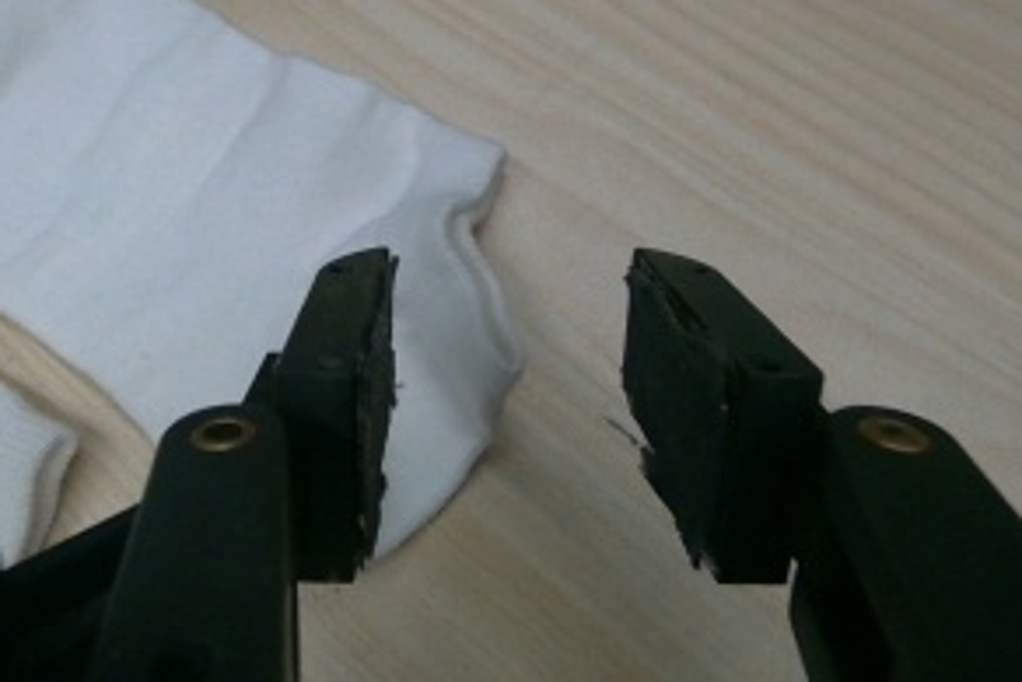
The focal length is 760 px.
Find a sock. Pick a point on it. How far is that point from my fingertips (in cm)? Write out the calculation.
Where the fingertips would meet: at (503, 306), depth ≈ 11.2 cm
Sock: at (127, 166), depth ≈ 16.7 cm
Ahead = object depth - fingertip depth = 16.7 - 11.2 = 5.5 cm
Right of the fingertips ≈ -7.8 cm
Down from the fingertips ≈ -2.8 cm
Straight-line distance = √(ahead² + right² + down²) = √(5.5² + (-7.8)² + (-2.8)²) = 9.9 cm
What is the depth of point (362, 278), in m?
0.092
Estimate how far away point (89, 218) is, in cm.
16.3
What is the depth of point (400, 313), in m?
0.153
